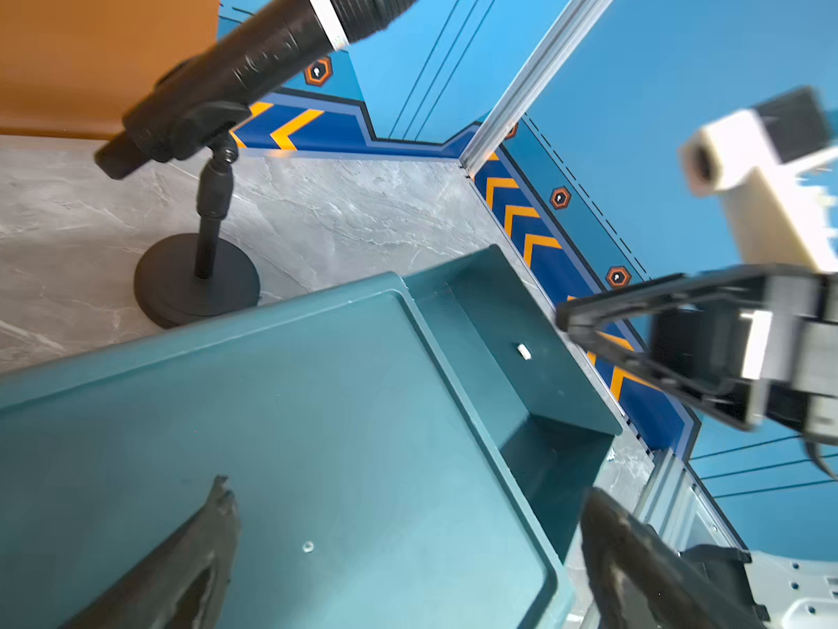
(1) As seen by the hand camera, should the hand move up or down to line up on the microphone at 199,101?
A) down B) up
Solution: B)
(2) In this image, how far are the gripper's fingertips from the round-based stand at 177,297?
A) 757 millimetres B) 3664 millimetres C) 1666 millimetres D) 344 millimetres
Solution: D)
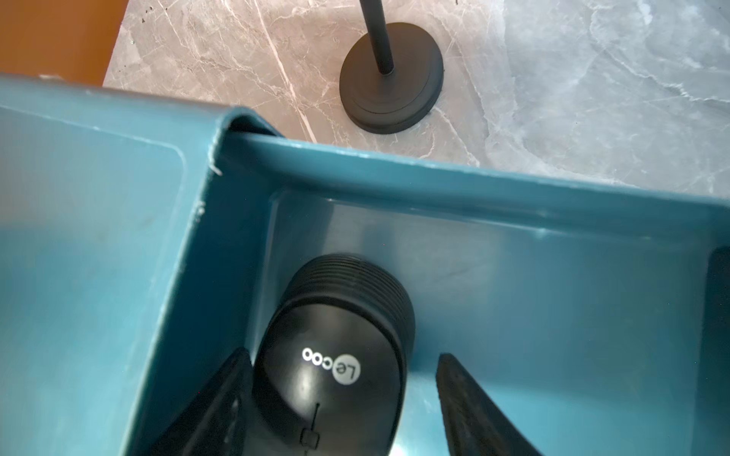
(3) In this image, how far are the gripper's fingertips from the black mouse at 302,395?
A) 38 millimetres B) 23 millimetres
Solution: B)
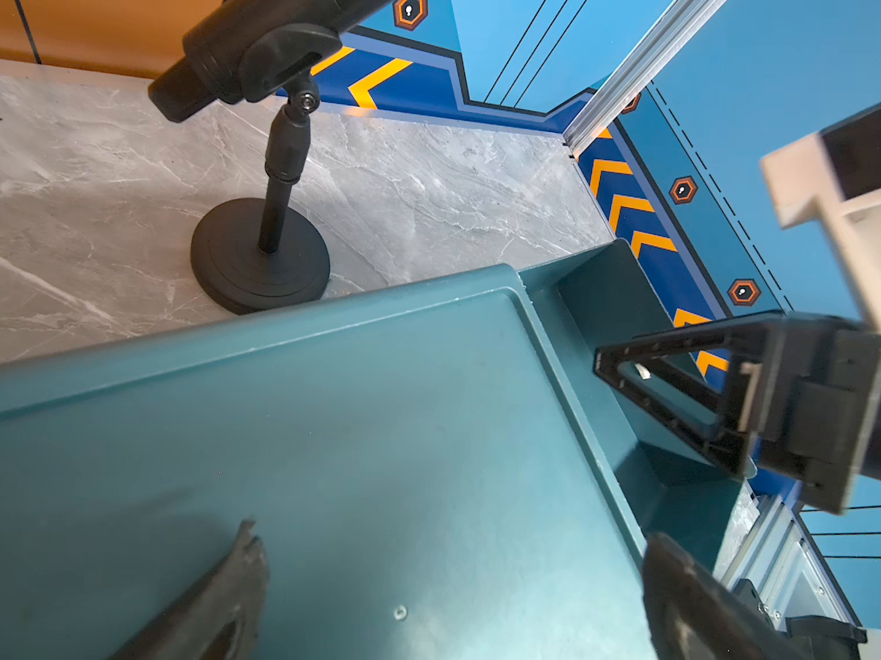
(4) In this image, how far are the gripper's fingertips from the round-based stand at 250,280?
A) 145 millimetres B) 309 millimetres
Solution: B)
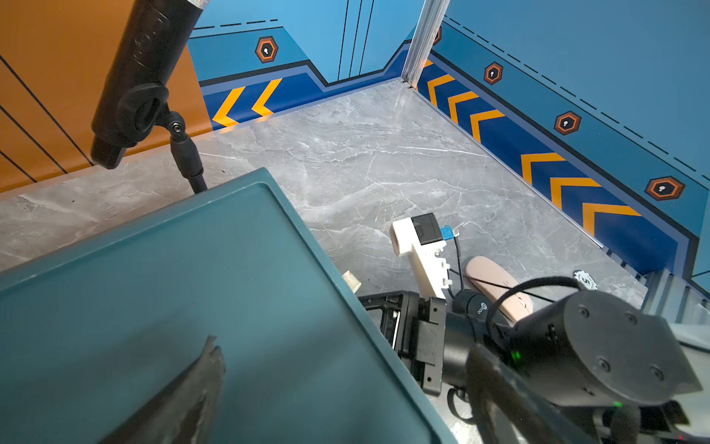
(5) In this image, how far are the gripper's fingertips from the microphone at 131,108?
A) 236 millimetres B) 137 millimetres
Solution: A)
